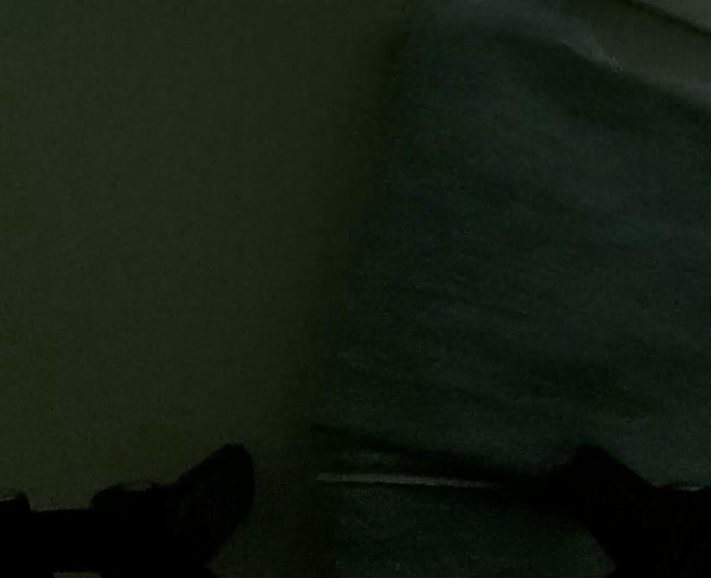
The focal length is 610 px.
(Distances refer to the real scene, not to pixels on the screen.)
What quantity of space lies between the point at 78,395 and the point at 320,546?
3.26 inches

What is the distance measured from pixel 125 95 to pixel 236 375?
12.1 cm

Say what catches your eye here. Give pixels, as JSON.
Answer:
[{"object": "dark teal garment", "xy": [616, 249]}]

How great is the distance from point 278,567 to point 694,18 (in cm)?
36.1

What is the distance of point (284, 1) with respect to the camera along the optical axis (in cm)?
25.2

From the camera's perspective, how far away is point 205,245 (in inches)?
7.58

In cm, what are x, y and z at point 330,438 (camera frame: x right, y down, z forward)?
(-0.8, 4.3, 17.1)

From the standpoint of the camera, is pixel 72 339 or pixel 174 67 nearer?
pixel 72 339

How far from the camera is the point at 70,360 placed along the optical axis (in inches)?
6.63

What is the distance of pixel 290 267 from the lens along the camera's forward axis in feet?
0.638

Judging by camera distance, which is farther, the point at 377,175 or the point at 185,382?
the point at 377,175

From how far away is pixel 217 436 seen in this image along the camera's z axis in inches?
6.56

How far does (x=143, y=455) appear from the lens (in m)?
0.161

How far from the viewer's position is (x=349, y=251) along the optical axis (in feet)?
0.659

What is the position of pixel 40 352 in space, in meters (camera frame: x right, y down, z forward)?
(-0.098, 0.019, 0.167)

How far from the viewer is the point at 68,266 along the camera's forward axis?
0.181 metres

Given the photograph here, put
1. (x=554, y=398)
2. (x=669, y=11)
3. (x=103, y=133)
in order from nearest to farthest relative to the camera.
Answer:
1. (x=554, y=398)
2. (x=103, y=133)
3. (x=669, y=11)

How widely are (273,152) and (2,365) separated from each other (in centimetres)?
11.9
